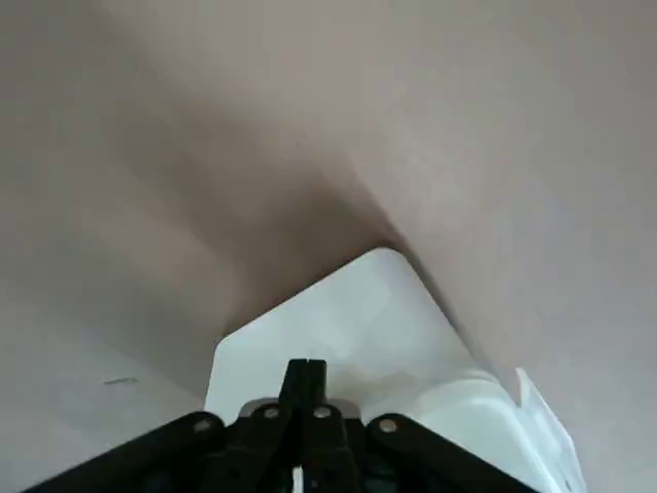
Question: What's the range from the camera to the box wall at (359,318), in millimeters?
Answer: 199 mm

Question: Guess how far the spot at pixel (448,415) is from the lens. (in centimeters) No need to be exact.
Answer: 15 cm

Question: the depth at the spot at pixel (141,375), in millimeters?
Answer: 260 mm

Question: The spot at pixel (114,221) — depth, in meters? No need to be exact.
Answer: 0.20 m

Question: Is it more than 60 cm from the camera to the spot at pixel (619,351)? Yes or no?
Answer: no

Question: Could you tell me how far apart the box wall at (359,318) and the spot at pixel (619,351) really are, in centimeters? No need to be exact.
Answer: 25 cm

